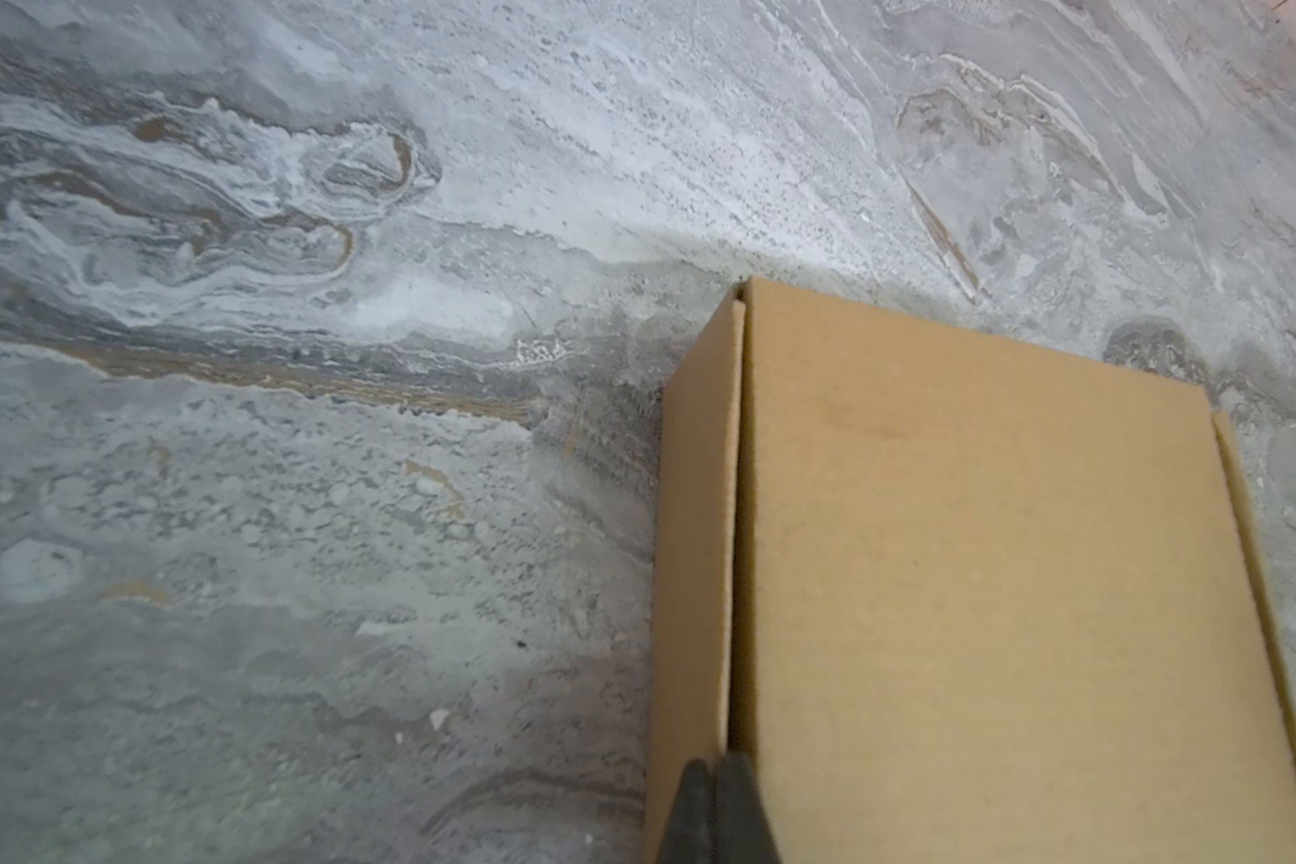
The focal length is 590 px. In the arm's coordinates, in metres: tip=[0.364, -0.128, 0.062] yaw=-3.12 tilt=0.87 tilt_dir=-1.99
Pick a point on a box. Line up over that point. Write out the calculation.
Box: pixel (963, 595)
Going straight down, the gripper lands at: (622, 739)
Offset right in the picture ≈ 0.049 m
Offset up in the picture ≈ 0.028 m
Picture right, in the arm's axes = (cos(yaw), sin(yaw)) = (cos(-3.12), sin(-3.12)) = (-1.000, -0.022)
Picture up, in the arm's axes = (-sin(yaw), cos(yaw)) = (0.022, -1.000)
Move = offset right × picture right + offset up × picture up = 0.049 × (-1.000, -0.022) + 0.028 × (0.022, -1.000) = (-0.048, -0.029) m
Goal = tip + move = (0.364, -0.128) + (-0.048, -0.029) = (0.316, -0.157) m
Length of the move = √((-0.048)² + (-0.029)²) = 0.056 m
Already lined up (within 0.02 m)? 0.056 ≥ 0.02, so no
